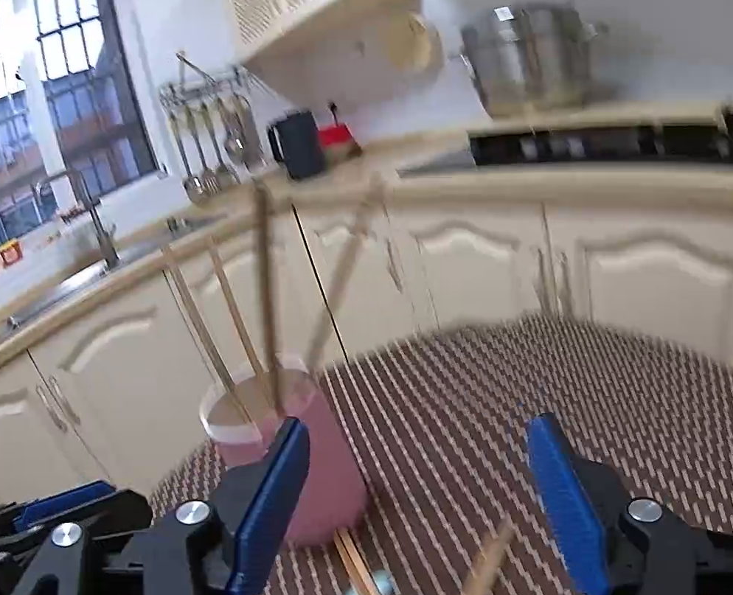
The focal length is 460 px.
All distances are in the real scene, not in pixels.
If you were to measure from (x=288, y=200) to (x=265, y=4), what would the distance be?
0.799 metres

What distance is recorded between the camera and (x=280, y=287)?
1.336 meters

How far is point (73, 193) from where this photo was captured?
141.2 centimetres

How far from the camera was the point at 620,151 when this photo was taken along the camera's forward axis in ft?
2.375

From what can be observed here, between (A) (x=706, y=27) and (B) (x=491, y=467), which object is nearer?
(B) (x=491, y=467)

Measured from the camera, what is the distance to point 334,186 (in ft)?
3.849

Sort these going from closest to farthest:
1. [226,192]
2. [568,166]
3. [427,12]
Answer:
[568,166], [427,12], [226,192]

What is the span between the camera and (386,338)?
127.5 cm

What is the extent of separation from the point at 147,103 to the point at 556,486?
6.163 feet

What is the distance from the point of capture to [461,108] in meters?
1.387

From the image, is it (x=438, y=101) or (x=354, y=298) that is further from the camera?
(x=438, y=101)

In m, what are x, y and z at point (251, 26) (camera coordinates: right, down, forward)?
(-0.476, -1.045, 1.512)

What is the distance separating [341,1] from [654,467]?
4.597 ft

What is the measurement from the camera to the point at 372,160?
145.4 centimetres

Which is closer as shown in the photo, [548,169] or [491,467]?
[491,467]

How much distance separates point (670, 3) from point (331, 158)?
4.286ft

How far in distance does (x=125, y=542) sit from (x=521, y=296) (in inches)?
33.02

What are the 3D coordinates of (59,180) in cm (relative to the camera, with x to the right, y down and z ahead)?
(-114.9, -43.2, 136.8)

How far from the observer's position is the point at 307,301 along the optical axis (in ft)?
4.599

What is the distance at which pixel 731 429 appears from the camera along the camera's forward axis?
24.0 cm

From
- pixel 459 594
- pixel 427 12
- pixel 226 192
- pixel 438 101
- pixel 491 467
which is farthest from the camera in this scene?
pixel 226 192

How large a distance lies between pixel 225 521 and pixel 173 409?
1.221 metres

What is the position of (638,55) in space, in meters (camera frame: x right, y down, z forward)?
(0.664, -0.622, 0.879)
